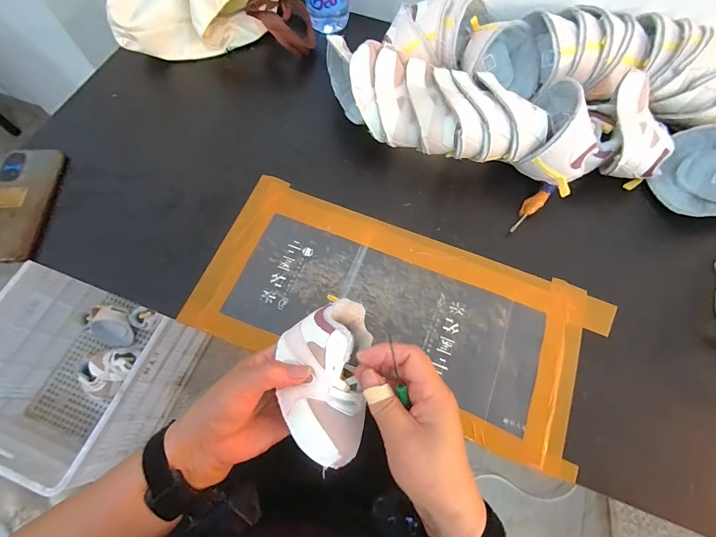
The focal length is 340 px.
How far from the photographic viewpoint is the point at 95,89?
52.0 cm

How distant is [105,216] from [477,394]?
51.9cm

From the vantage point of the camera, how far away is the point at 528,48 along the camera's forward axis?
51.9cm

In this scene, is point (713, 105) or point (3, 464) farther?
point (3, 464)

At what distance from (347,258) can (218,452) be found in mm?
239

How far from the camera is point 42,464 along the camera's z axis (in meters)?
0.783

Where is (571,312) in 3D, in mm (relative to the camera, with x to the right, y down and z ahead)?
(251, 52, 402)

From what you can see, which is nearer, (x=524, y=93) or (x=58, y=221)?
(x=58, y=221)

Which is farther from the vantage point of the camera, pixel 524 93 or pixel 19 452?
pixel 19 452

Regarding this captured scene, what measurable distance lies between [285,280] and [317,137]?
0.248m

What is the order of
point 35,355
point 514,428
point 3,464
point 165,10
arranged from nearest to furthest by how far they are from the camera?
point 514,428 < point 165,10 < point 3,464 < point 35,355

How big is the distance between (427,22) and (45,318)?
1201 mm

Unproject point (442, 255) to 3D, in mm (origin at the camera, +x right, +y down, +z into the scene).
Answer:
(105, -15, 425)

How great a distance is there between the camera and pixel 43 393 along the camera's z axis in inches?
41.04

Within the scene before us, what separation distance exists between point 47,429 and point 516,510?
138.8cm

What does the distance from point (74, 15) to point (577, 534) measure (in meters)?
1.816

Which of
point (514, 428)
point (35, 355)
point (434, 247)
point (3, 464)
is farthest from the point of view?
point (35, 355)

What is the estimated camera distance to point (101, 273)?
0.435m

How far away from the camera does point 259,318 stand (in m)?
0.389

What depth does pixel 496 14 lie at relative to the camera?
53.7cm

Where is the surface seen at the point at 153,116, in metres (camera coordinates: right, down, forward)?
(-0.305, -0.226, 0.509)

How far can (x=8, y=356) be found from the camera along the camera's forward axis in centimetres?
90.6

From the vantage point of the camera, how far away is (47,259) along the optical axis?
1.396 feet
